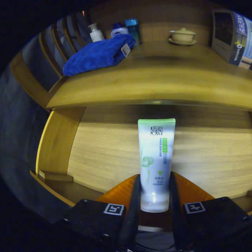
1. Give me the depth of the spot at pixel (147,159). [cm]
The spot at pixel (147,159) sits about 12 cm away.
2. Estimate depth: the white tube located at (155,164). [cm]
11 cm from the camera.
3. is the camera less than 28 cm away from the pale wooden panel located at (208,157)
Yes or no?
yes
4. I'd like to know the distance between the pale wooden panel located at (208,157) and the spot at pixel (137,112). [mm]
My estimate is 216 mm.
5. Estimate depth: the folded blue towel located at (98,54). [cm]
Maybe 23 cm.
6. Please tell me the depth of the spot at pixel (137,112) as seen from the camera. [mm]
I'd say 300 mm.
